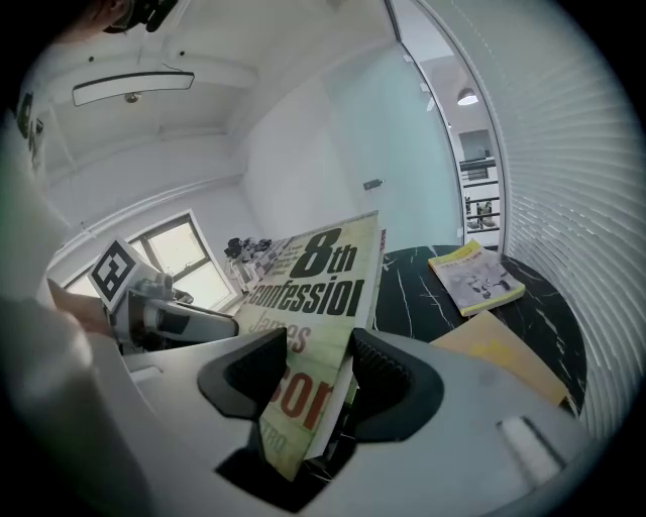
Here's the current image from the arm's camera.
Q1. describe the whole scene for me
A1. A wide fisheye view shows black gripper jaws holding a book upright in a white room. Behind it is a dark, white-veined table with printed items on it, with a window on the left and blinds on the right. A frosted glass panel and an opening to another area are in the background.

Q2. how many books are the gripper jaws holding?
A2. The jaws are holding one book.

Q3. How much distance separates the camera from pixel (202, 208) (metres)?
A3. About 2.16 meters.

Q4. How much distance separates the camera from the spot seen at (413, 293) (metres)?
A4. About 0.40 meters.

Q5. Find the depth of pixel (282, 151). Answer in metres.
A5. About 1.82 meters.

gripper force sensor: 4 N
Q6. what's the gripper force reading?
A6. The gripper force sensor reads 4 N.

Q7. Say how far pixel (282, 151) is from the spot seen at (413, 293). Answer in metres.
A7. About 2.25 meters.

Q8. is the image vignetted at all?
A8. Yes, the corners fall off to black around the round fisheye view.

